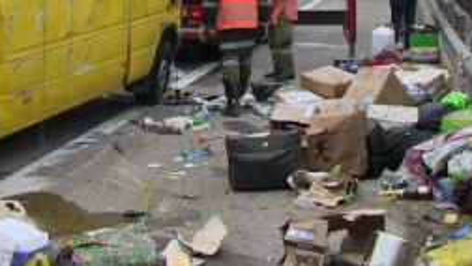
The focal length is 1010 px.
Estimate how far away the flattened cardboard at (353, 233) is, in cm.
521.9
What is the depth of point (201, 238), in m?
5.766
